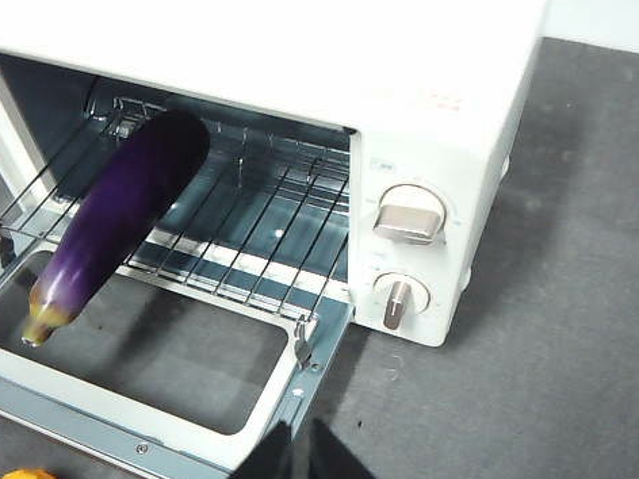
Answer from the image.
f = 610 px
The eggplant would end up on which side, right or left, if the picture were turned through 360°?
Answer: Left
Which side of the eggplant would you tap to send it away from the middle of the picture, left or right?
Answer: Right
